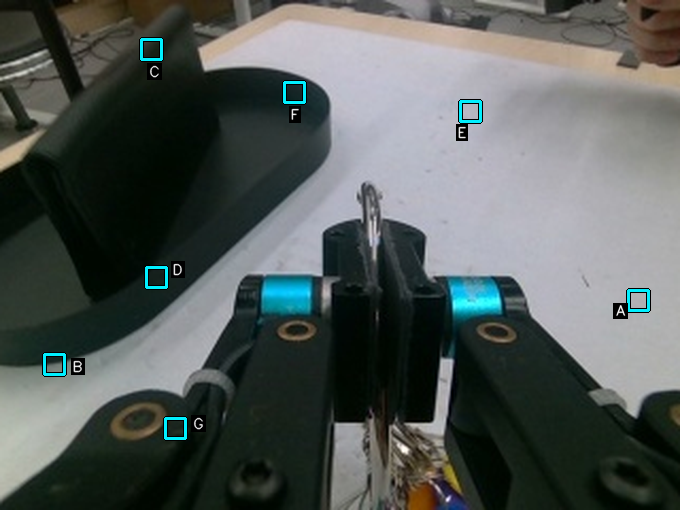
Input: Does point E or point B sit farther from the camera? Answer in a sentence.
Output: Between point E and point B, the more distant from the lens is point E.
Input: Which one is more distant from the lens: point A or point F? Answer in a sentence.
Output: Checking point A against point F, the farther from the camera turns out to be point F.
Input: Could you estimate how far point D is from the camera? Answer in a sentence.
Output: Point D has a depth from the camera of 9.1 in.
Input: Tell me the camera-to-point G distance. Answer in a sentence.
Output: Looking through the camera, point G is about 2.2 in away.
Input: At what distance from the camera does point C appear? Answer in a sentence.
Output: The distance from the camera to point C is 10.6 in.
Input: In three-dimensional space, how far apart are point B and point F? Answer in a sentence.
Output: The straight-line distance between point B and point F is 10.8 in.
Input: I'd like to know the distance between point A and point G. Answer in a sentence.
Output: The vector from point A to point G has a length of 10.2 in.
